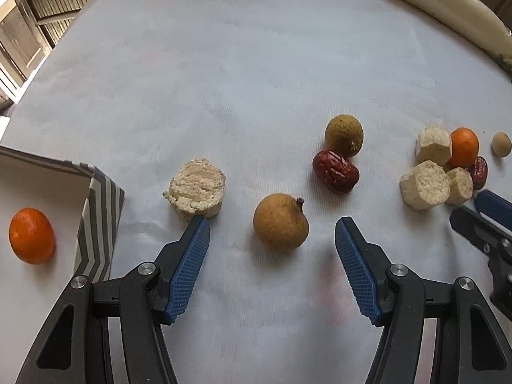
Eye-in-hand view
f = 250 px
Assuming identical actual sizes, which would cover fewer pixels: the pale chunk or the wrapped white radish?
The wrapped white radish
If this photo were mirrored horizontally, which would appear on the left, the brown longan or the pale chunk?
The brown longan
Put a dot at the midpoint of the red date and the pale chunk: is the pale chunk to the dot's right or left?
Left
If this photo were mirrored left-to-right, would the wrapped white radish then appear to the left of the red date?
Yes
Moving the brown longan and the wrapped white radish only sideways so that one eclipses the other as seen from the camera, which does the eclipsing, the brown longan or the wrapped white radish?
The brown longan
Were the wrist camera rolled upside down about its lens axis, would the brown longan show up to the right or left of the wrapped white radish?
Right
